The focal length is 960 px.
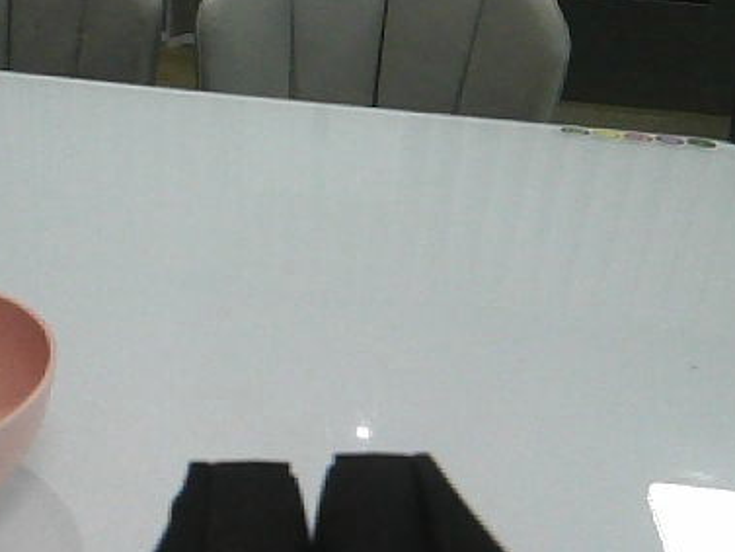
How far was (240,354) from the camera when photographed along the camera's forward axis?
1.607 feet

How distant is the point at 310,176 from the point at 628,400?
1.062 ft

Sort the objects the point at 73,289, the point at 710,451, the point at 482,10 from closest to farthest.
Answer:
the point at 710,451
the point at 73,289
the point at 482,10

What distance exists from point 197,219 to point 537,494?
1.034 ft

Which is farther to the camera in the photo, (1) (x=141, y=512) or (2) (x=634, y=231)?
(2) (x=634, y=231)

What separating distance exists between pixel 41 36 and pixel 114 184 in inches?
30.15

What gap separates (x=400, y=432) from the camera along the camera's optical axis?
44.5cm

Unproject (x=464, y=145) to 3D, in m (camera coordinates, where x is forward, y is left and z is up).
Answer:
(0.834, -0.083, 0.112)

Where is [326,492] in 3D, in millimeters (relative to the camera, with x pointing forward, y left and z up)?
(103, 4, -23)

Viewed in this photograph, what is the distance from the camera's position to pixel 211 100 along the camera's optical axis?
879 mm

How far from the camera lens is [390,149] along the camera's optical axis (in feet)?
2.64

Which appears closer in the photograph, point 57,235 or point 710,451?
point 710,451

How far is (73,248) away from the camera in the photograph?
575 millimetres

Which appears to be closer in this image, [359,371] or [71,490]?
[71,490]

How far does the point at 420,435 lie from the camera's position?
0.44m

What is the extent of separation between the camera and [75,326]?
0.49 meters

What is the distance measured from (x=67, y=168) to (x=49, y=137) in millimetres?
71

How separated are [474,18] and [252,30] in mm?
290

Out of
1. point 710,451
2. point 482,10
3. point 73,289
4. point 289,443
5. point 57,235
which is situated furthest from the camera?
point 482,10

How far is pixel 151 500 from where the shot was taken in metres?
0.38

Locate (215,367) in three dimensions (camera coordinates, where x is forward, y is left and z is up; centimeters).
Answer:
(47.6, 7.6, -4.6)

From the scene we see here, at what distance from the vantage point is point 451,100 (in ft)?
4.25

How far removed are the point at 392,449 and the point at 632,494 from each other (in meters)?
0.10
